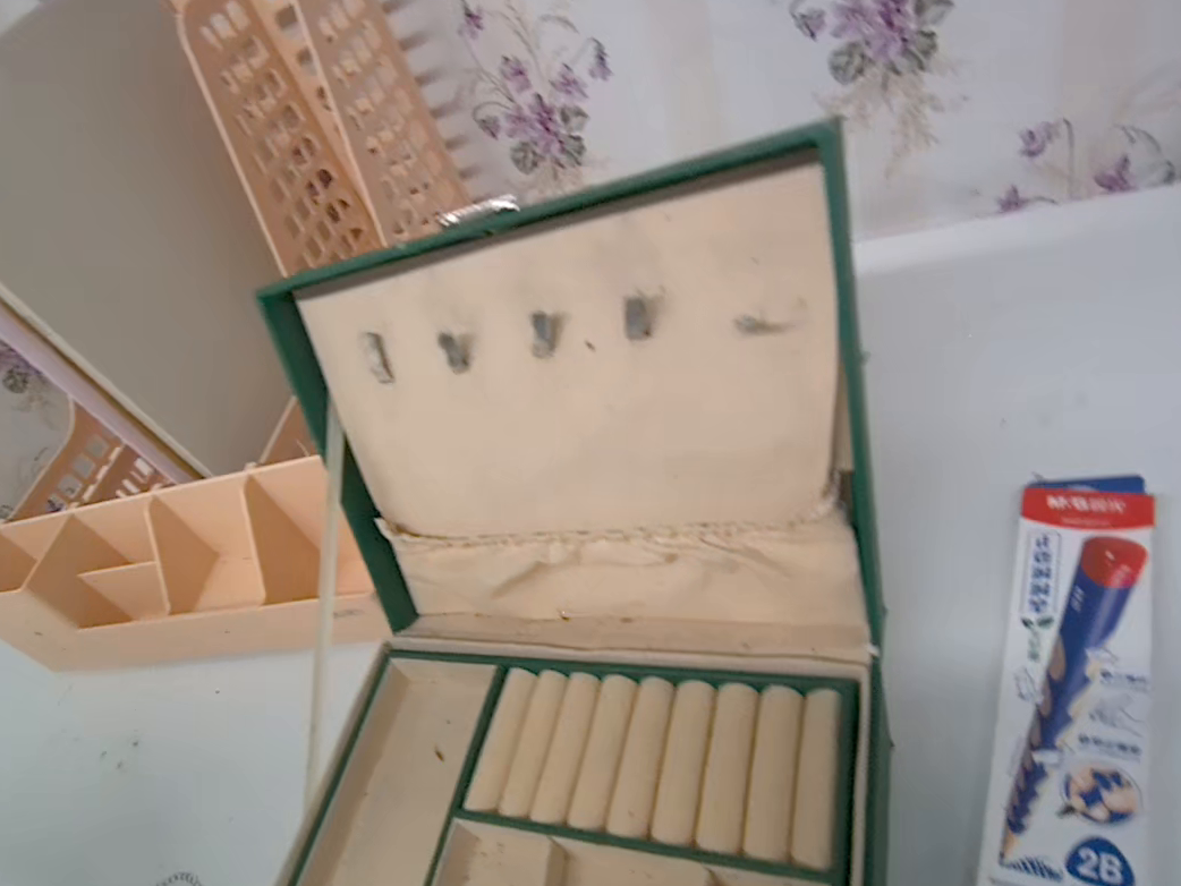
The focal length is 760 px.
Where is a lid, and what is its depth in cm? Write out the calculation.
Pixel: (575, 365)
Edge pixels: (546, 204), (674, 648)
Size in pixels = sqrt((674 - 546)**2 + (648 - 204)**2) = 462 px
Real size ~ 17.2 cm
Distance = focal length * real size / size in pixels = 760 * 17.2 / 462 = 28.3 cm
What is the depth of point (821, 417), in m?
0.27
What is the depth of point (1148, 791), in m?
0.26
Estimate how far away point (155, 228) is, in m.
0.48
